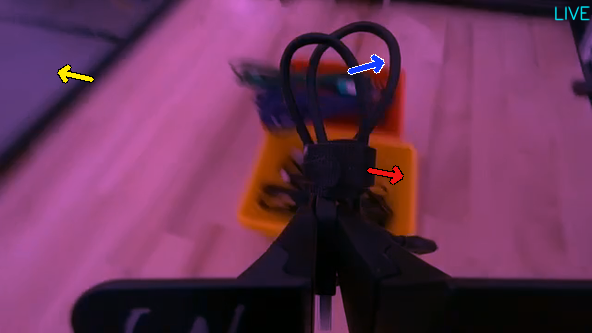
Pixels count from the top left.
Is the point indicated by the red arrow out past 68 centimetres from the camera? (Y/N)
N

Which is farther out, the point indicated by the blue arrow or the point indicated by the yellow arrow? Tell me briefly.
The point indicated by the yellow arrow sits farther back.

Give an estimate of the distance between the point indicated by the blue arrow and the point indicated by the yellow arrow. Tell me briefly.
The distance is about 201.3 centimetres.

